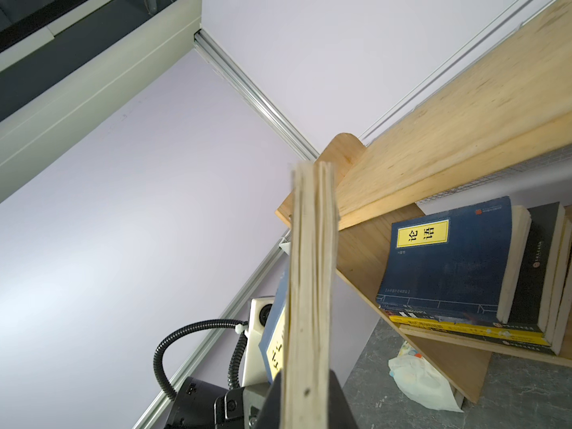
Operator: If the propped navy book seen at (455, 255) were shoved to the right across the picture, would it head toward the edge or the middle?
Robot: the edge
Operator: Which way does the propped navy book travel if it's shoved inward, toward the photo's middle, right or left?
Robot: left
